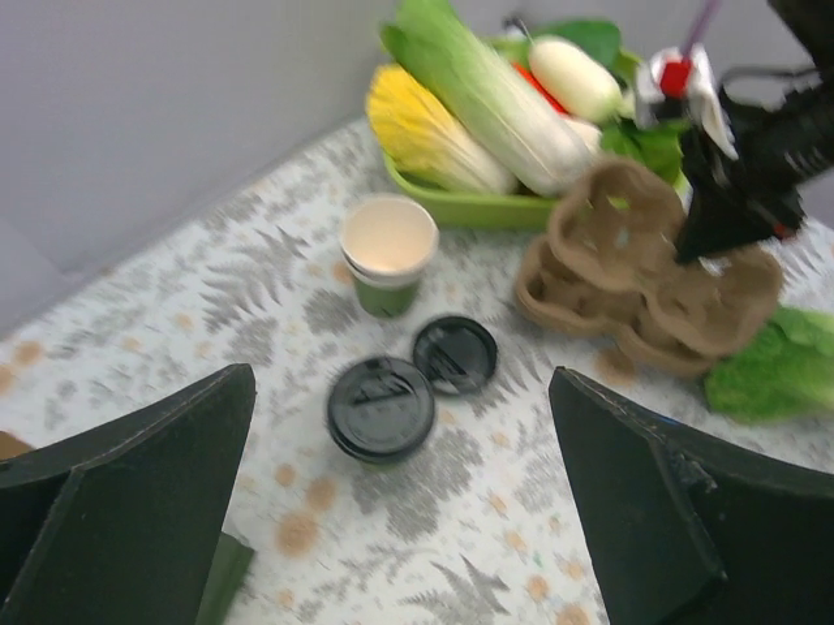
The approach depth from the fingertips to the green basket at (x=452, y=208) is about 0.378 m.
To grasp the round black lid at (x=456, y=350), the jaws have to slide right.
The small paper cup lies to the gripper's left.
Seen from the wrist camera, the green basket is offset from the fingertips by 0.051 m right.
